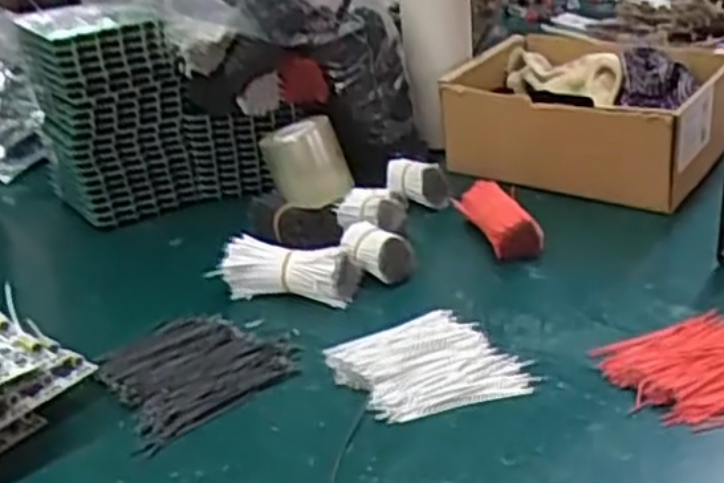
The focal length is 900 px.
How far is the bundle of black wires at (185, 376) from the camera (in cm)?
55.1
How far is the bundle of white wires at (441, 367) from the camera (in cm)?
54.2
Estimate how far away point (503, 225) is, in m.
0.675
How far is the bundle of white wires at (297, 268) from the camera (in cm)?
62.5
